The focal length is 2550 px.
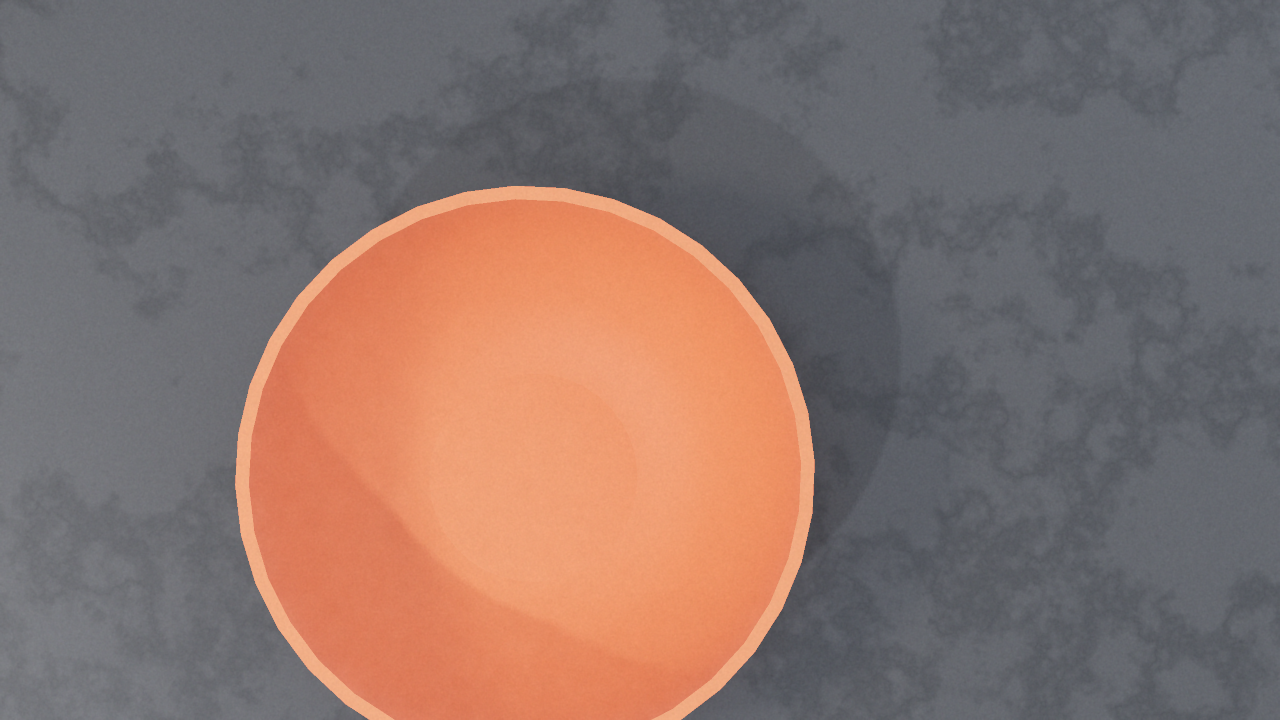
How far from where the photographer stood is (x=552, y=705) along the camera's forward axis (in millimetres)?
584

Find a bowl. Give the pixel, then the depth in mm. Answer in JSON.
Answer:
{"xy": [525, 465], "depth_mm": 608}

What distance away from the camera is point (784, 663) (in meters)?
0.609

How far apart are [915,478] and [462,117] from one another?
139 millimetres

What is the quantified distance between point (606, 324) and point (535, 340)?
0.059ft

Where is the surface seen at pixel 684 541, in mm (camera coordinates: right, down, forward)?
(10, 43, 602)

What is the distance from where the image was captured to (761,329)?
22.23 inches

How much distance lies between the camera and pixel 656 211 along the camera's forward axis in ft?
2.020

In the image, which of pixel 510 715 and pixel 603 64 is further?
pixel 603 64

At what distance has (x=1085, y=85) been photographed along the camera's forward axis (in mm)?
618

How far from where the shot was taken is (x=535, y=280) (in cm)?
59.9

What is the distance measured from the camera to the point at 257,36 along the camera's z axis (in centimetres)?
61.8

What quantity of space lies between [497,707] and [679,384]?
0.087 meters

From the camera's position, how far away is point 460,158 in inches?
24.27

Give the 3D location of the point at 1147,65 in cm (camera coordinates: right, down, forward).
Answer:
(12.3, -7.1, 61.8)

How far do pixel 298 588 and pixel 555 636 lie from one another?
6.4 centimetres
